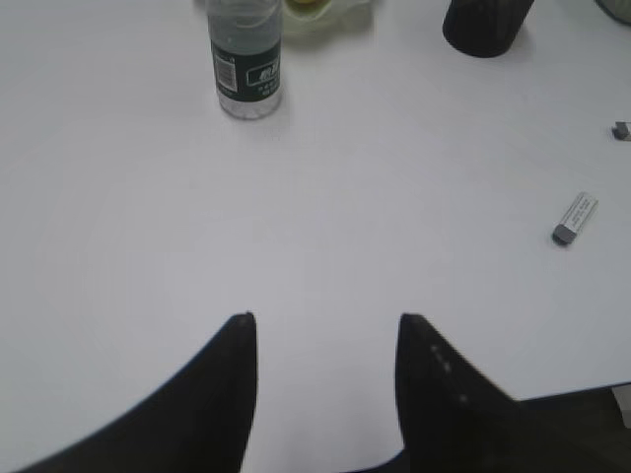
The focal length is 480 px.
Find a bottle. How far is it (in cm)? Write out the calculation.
Location: (244, 27)
Endpoints: (213, 59), (279, 59)
Apparent size = 279 − 213 = 66 px
Real size ≈ 5.3 cm
Distance = focal length × real size ÷ apparent size = 480 × 5.3 ÷ 66 = 38.5 cm
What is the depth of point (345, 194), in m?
0.413
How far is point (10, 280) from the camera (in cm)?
35.1
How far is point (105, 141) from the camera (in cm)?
42.0
